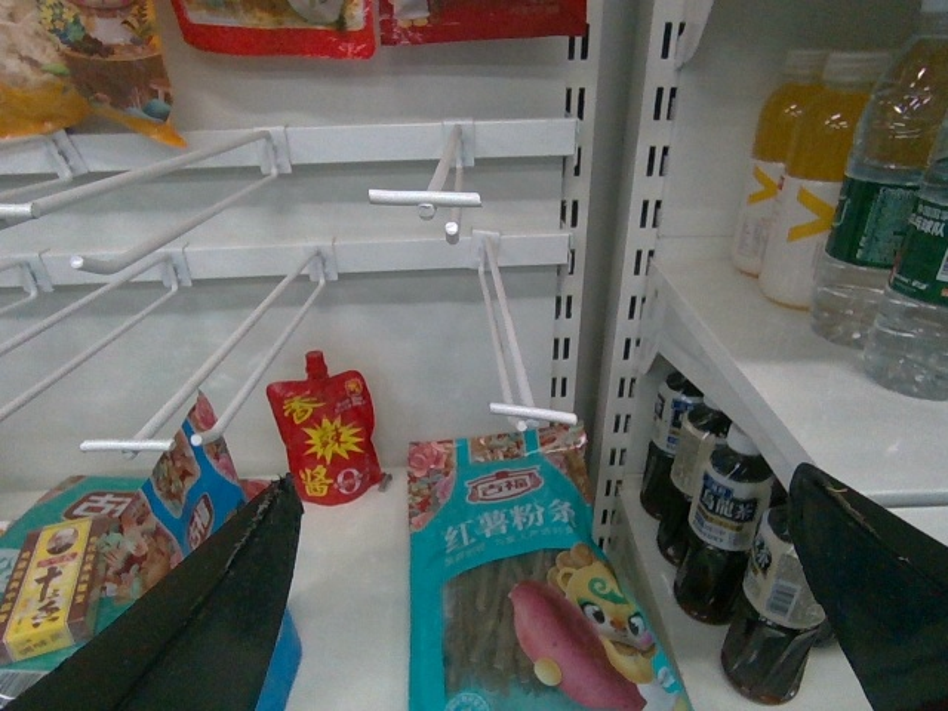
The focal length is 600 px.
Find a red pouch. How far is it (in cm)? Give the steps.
Pixel: (323, 414)
Edge pixels: (283, 440), (373, 413)
Size in pixels = sqrt((373 - 283)^2 + (440 - 413)^2) = 94 px
Real size ≈ 9.3 cm
Distance from the camera = focal length * real size / size in pixels = 600 * 9.3 / 94 = 59.4 cm
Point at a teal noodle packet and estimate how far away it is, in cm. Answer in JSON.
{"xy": [525, 622], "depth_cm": 45.1}
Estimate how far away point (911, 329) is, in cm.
34.9
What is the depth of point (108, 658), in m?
0.063
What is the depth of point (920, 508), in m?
0.290
